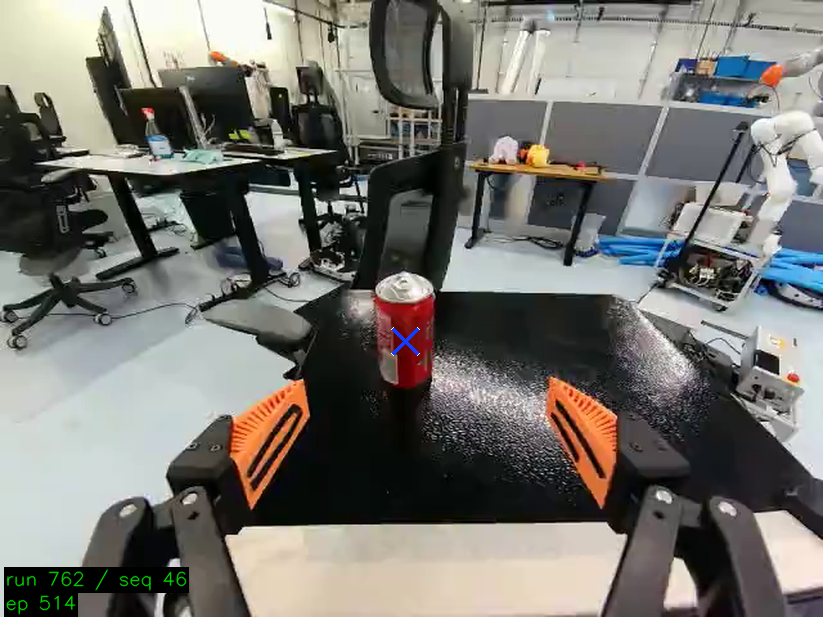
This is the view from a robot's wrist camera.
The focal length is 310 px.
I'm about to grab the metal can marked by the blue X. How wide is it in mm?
The real width of the metal can marked by the blue X is roughly 52 millimeters.

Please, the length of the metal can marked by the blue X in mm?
The physical length of the metal can marked by the blue X comes to roughly 115 millimeters.

